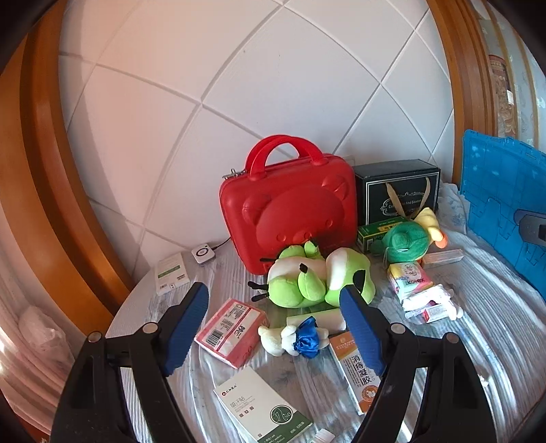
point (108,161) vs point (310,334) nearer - Point (310,334)
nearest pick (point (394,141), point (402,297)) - Point (402,297)
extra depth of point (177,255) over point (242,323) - 0.295 m
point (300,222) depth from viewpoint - 0.409 m
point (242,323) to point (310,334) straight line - 0.124 m
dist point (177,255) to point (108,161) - 0.382 m
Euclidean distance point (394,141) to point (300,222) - 0.549 m
